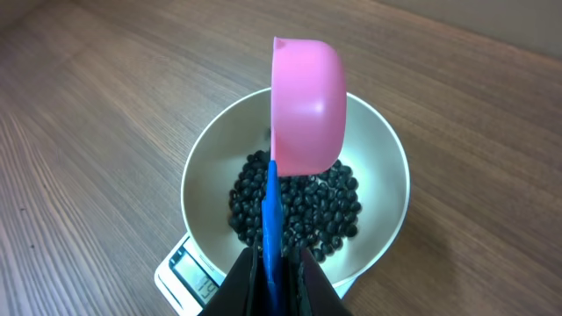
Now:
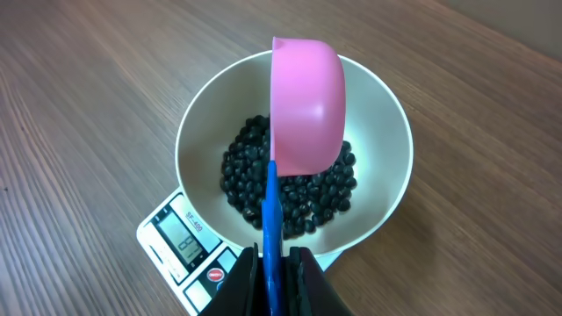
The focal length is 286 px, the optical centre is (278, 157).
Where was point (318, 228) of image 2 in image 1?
[327, 257]
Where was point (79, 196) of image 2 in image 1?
[99, 246]
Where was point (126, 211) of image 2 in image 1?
[144, 256]
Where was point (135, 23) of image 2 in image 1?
[139, 75]
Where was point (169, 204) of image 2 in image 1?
[182, 246]
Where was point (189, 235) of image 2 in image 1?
[204, 275]
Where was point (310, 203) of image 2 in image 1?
[317, 231]
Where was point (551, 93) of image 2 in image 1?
[551, 91]
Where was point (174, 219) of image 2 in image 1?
[188, 260]
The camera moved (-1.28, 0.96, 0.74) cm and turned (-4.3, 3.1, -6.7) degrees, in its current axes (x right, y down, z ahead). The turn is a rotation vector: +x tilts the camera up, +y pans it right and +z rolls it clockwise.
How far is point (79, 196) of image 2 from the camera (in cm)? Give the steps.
In image 1: (99, 246)
Lens distortion: small
With the camera's turn undone = (99, 246) rotated by (4.3, -3.1, 6.7) degrees = (72, 203)
Parallax in x = 72 − 79 = -7 px, too small to triangulate
Estimated depth ≈ 31.2 cm
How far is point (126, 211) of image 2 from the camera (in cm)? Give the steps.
In image 1: (144, 256)
Lens distortion: small
With the camera's turn undone = (144, 256) rotated by (4.3, -3.1, 6.7) degrees = (118, 218)
Parallax in x = 118 − 126 = -8 px, too small to triangulate
Estimated depth ≈ 30.0 cm
